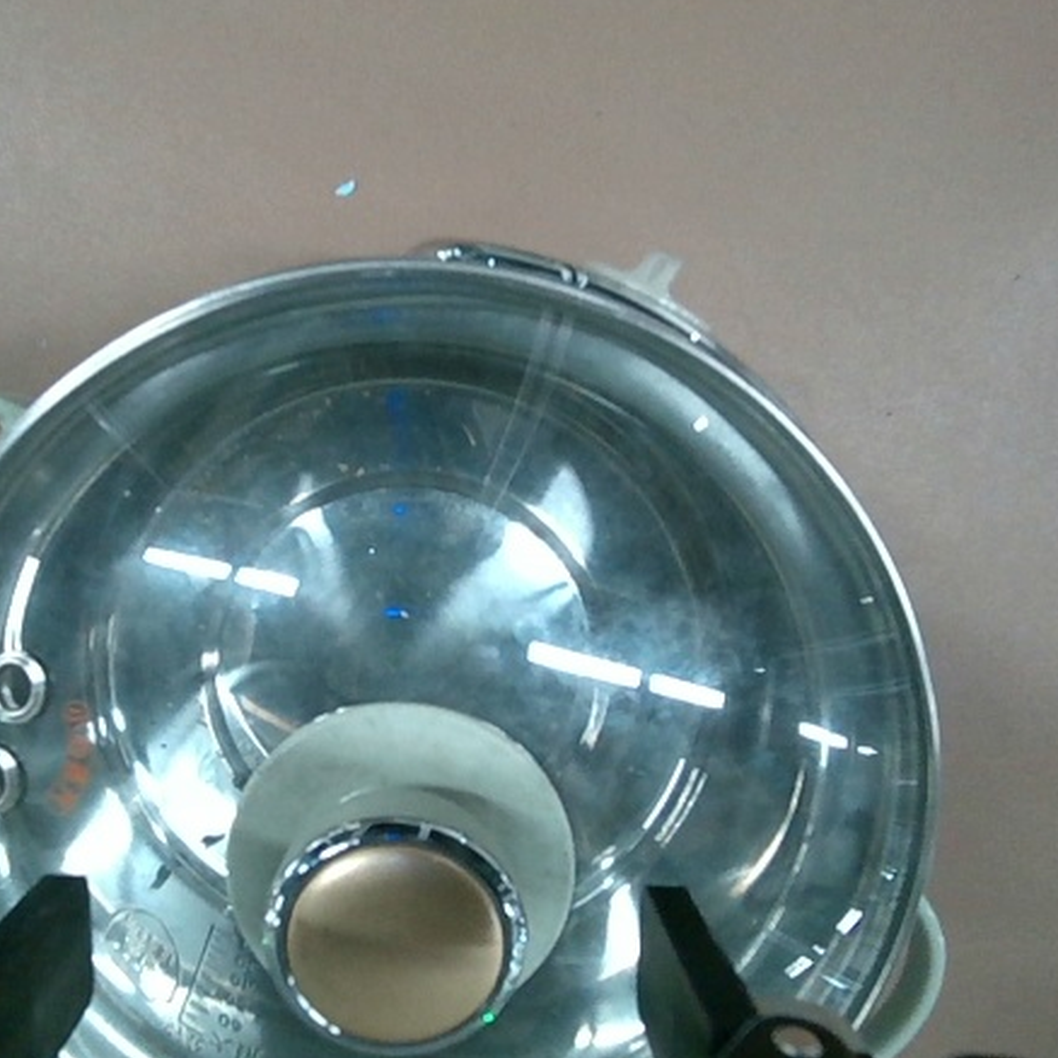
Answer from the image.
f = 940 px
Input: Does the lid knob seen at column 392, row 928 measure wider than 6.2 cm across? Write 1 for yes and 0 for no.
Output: 0
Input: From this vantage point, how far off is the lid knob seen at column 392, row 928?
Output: Estimated at 15.3 cm.
